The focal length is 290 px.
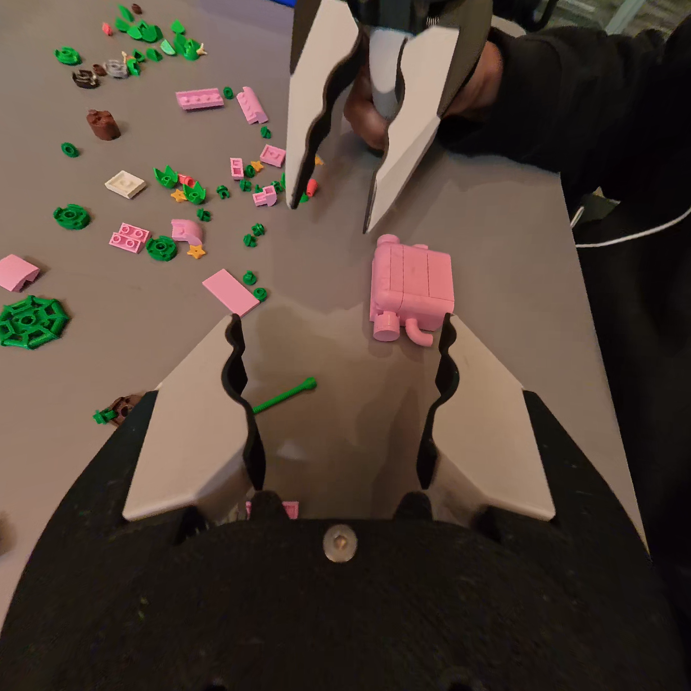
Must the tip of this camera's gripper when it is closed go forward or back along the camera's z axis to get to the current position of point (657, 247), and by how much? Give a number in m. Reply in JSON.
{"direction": "forward", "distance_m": 0.063}

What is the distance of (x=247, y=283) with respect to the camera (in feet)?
0.59

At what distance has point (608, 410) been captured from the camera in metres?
0.20

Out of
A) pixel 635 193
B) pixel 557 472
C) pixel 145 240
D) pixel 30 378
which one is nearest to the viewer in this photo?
pixel 557 472

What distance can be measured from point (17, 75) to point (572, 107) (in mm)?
445

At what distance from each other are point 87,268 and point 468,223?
27.0 cm

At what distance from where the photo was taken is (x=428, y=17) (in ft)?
0.49

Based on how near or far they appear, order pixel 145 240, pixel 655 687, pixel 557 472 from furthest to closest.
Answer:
pixel 145 240 > pixel 557 472 > pixel 655 687

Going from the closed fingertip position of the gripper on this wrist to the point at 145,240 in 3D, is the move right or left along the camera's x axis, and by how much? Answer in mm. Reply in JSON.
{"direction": "left", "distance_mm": 122}

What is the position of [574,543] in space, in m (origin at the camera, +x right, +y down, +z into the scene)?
(0.043, 0.037, 0.054)

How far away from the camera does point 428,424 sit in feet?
0.27

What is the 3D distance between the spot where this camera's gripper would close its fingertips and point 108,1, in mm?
387

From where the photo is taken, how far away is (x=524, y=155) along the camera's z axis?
29.2 cm

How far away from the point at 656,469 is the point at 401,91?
26.3 centimetres

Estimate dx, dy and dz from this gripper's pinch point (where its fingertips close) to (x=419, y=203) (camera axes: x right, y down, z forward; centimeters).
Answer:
(6.2, -10.5, 9.0)

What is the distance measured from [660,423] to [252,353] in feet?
0.82

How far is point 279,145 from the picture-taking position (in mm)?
236

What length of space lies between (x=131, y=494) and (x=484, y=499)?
7.4 cm

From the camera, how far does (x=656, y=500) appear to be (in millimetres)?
171

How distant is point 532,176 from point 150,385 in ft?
1.22

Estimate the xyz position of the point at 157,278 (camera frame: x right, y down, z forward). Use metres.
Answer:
(-0.112, -0.040, 0.172)

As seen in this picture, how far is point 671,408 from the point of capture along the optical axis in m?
0.18

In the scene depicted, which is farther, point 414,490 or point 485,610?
point 414,490

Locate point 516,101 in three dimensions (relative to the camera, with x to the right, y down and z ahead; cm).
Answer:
(15.2, -21.6, 25.7)

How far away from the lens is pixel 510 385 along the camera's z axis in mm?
90

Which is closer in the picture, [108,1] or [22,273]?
[22,273]

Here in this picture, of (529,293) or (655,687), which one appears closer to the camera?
(655,687)
